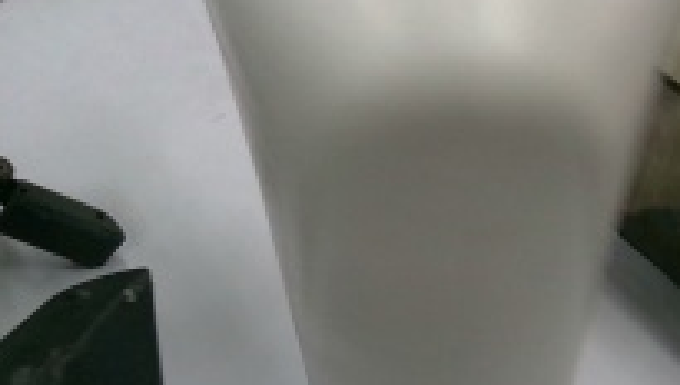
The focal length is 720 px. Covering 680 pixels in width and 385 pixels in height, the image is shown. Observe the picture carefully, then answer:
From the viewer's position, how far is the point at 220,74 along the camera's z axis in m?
0.35

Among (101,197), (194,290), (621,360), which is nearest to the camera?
(621,360)

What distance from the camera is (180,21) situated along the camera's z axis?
38.1 cm

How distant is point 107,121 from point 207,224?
0.08 m

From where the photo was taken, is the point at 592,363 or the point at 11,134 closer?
the point at 592,363

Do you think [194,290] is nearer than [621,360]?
No

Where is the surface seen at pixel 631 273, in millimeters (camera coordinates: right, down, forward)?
(106, 29, 253)

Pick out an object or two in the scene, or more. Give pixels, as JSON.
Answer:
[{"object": "white bottle", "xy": [449, 197]}]

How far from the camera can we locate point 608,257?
0.846ft

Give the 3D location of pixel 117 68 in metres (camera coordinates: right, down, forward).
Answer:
(-0.105, -0.058, 0.361)

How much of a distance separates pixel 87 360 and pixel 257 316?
18.4 centimetres

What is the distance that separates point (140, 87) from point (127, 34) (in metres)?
0.04

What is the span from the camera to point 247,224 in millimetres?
288

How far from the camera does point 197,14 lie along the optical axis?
0.38 m

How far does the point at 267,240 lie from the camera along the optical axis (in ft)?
0.93

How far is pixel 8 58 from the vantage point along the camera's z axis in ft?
1.23

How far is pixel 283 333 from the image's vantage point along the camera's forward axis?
25.3 cm

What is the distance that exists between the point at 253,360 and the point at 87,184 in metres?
0.12
